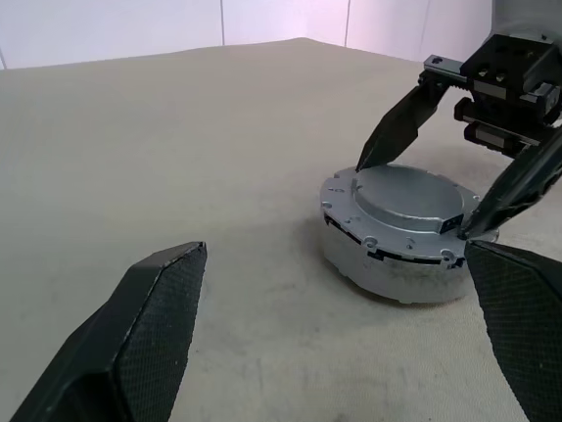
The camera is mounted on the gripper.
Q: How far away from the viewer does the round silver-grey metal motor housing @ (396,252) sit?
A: Depth: 17.5 centimeters.
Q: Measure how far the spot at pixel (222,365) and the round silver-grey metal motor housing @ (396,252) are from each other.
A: approx 9.1 centimeters
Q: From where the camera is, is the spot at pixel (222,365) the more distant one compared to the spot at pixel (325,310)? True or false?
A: False
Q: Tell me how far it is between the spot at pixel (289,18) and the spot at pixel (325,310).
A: Around 78.1 centimeters, point to point.
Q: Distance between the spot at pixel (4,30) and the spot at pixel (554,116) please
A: About 65.4 centimeters.
